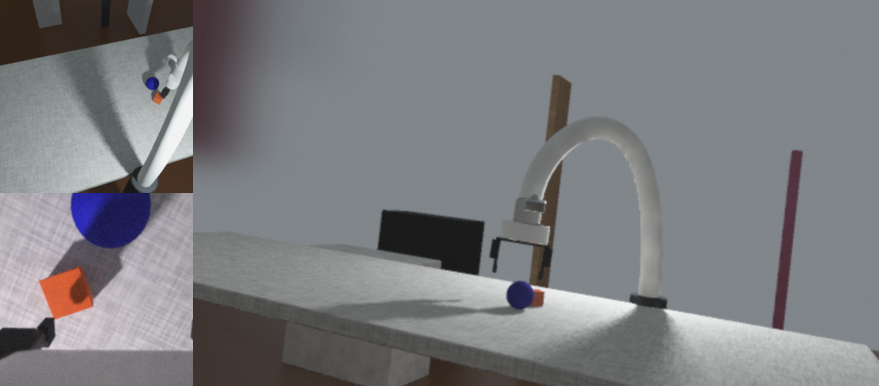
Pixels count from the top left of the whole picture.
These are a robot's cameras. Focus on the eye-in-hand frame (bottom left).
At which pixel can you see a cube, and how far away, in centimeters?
(67, 292), 16.7 centimeters

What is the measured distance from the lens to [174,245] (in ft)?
0.64

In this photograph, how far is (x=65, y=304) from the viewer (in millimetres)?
169

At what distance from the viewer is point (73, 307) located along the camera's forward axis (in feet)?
0.55

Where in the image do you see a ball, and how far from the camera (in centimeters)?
(110, 205), 13.5 centimeters

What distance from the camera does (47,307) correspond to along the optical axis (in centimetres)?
20.1

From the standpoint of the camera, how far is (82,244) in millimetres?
194

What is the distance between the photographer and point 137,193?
5.44 inches

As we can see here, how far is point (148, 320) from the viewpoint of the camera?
0.666ft
